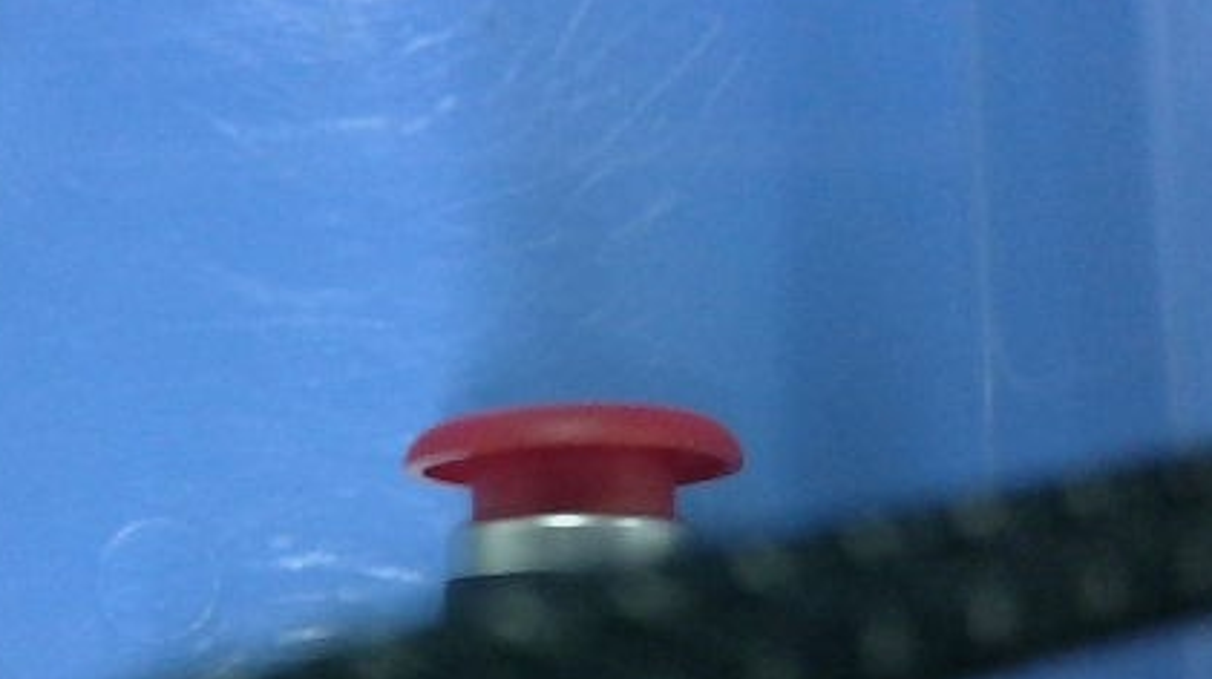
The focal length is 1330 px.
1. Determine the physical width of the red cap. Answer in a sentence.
My estimate is 1.0 centimetres.
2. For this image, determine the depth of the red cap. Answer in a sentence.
The camera is 13.4 centimetres from the red cap.
